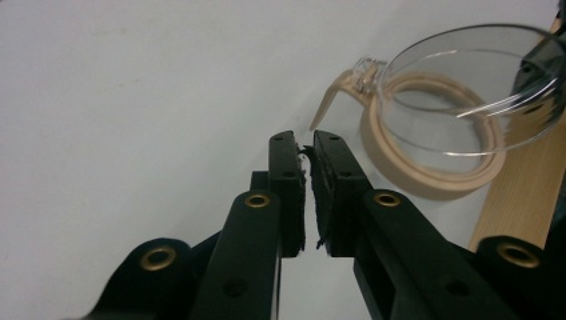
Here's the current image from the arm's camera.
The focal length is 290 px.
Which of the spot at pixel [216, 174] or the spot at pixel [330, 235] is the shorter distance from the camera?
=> the spot at pixel [330, 235]
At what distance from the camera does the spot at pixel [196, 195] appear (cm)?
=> 22.7 cm
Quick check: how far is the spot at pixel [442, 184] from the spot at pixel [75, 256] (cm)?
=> 23.7 cm
